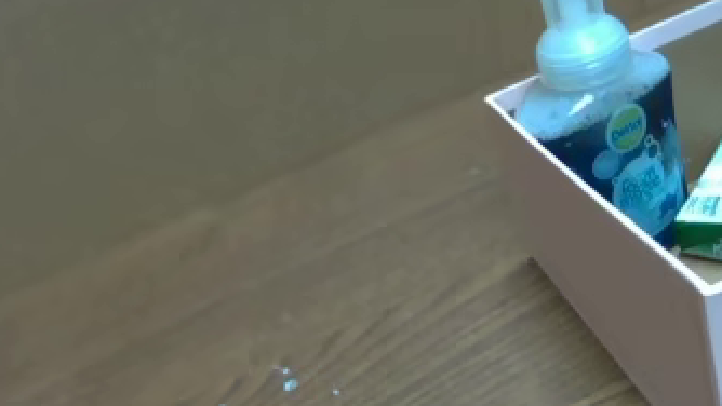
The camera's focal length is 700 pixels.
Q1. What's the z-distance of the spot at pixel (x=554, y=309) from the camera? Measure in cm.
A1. 35.6

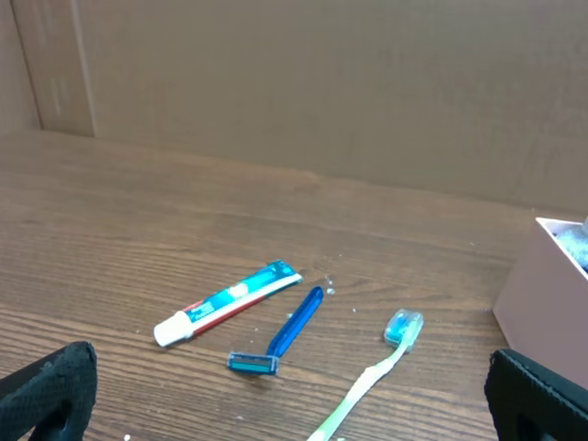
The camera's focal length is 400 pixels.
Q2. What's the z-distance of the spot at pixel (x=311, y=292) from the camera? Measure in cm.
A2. 35.7

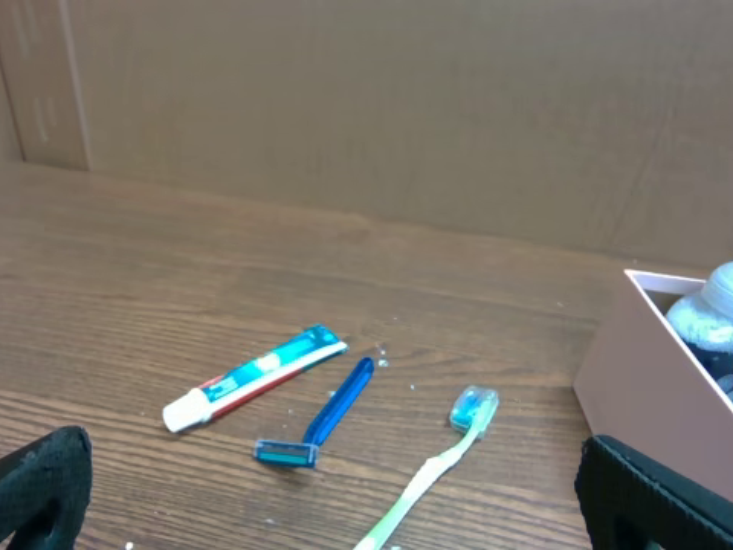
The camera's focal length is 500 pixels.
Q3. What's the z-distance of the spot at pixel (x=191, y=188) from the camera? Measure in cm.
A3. 62.8

